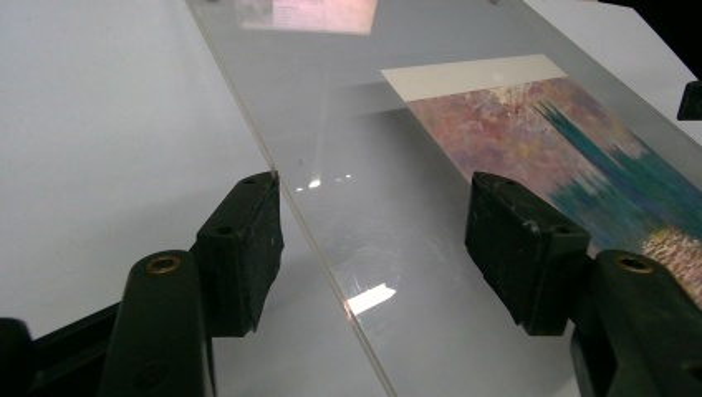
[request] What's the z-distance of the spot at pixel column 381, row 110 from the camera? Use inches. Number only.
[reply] 7.5
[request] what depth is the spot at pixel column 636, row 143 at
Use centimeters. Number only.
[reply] 19.0
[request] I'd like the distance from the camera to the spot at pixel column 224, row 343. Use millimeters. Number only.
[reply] 117
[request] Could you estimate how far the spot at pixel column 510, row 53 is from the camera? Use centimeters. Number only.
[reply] 26.5
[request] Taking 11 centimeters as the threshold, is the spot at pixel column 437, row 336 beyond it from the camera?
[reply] Yes
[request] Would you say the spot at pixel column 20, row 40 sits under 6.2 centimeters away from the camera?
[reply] No
